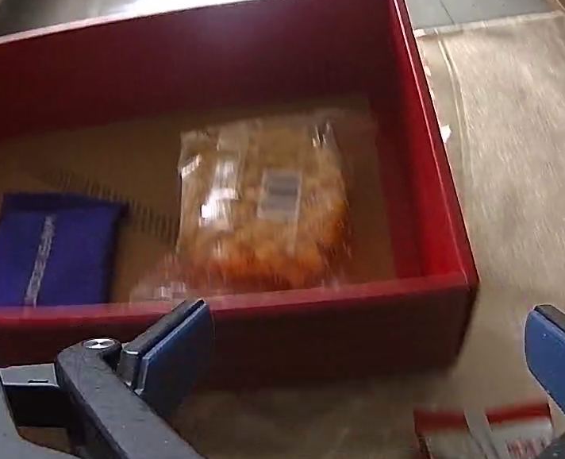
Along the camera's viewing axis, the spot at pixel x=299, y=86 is 322 millimeters out.
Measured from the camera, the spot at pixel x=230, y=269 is 239 millimeters away.
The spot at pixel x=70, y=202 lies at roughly 295 millimeters from the camera.
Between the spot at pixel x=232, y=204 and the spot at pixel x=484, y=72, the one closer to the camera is the spot at pixel x=232, y=204.
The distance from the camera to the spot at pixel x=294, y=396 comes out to 234 millimeters.
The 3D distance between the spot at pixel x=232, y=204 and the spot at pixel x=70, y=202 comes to 101 millimeters.
